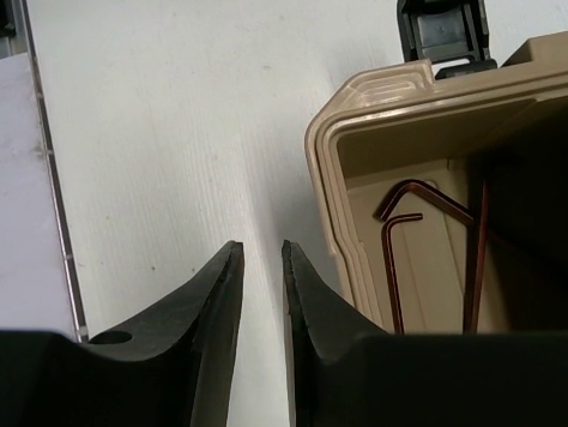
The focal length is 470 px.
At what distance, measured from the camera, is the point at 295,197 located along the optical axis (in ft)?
1.321

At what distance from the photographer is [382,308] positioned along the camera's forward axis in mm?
388

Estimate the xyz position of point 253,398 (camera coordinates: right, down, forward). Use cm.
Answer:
(-2.5, 15.3, 39.2)

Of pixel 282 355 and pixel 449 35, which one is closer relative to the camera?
pixel 449 35

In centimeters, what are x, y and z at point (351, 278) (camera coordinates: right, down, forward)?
(3.2, 3.1, 22.3)

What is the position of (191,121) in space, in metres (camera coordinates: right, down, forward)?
(-0.082, -0.081, 0.412)

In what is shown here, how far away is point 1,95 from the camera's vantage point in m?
0.419

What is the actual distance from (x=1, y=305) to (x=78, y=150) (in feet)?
0.490

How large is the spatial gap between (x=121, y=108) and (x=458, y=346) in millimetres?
425

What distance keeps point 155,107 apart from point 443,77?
262 mm

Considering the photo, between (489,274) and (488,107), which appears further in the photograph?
(489,274)

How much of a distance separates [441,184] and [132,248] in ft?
0.882

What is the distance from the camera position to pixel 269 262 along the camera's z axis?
40.0 centimetres

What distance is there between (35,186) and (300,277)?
1.229ft

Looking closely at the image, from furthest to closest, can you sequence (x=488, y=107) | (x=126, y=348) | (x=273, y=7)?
(x=273, y=7)
(x=488, y=107)
(x=126, y=348)

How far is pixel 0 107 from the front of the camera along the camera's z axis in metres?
0.418

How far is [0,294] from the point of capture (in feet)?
1.330

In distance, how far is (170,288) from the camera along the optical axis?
1.318 feet

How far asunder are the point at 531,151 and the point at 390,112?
8.47 inches

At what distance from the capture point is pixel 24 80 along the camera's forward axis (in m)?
0.419

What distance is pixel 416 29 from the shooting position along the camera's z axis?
10.72 inches

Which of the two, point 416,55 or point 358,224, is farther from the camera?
point 358,224

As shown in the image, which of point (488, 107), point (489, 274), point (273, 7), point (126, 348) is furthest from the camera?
point (273, 7)
